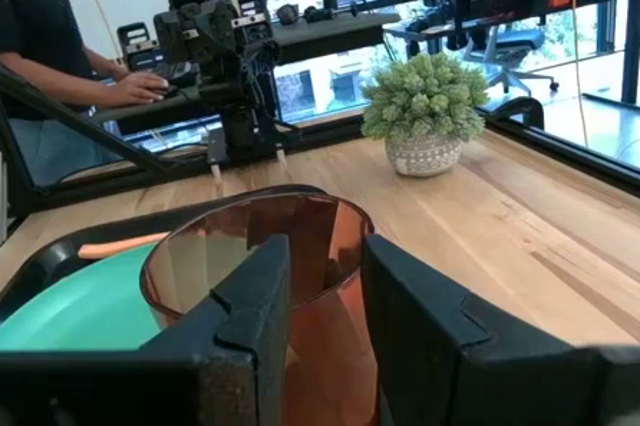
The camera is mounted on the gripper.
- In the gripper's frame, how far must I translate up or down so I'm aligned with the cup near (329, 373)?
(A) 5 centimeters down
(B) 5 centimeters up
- A
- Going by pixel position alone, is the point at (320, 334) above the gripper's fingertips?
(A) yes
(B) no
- B
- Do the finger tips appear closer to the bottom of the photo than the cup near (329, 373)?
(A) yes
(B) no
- B
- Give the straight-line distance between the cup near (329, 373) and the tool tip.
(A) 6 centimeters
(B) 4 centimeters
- A
